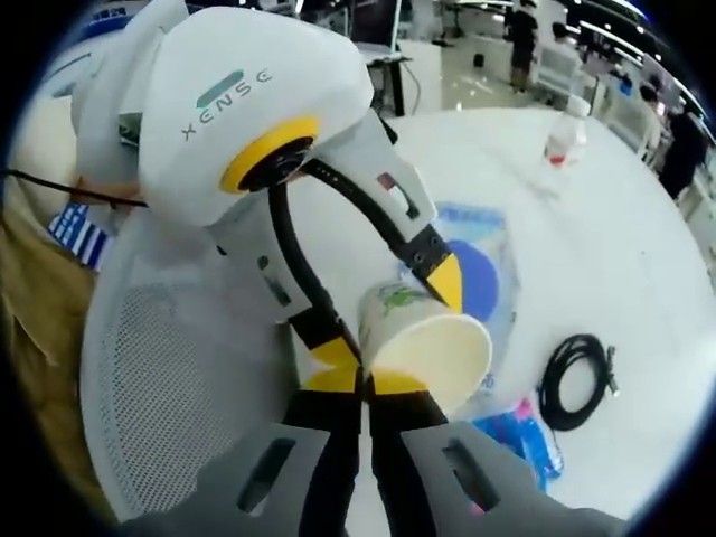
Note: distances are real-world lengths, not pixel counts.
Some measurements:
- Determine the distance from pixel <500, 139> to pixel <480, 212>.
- My estimate is 0.269 metres.
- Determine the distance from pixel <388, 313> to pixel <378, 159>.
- My estimate is 0.075 metres.
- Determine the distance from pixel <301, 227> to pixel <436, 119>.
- My estimate is 0.392 metres.
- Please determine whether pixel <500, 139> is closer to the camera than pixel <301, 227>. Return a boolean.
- false
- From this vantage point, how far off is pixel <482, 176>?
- 0.327 metres.
